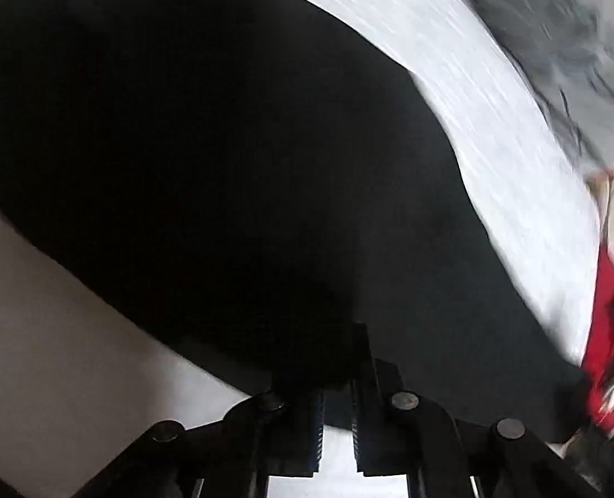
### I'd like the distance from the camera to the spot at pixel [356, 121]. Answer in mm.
159mm or so.

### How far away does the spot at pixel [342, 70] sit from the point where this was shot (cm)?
The spot at pixel [342, 70] sits about 16.0cm away.

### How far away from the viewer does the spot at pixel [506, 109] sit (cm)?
The spot at pixel [506, 109] sits about 27.6cm away.

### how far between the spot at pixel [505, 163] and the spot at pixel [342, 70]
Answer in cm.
Approximately 18.4cm.

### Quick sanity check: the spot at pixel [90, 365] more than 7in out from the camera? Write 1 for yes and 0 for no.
0

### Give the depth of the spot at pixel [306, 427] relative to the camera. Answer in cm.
Its depth is about 7.1cm.

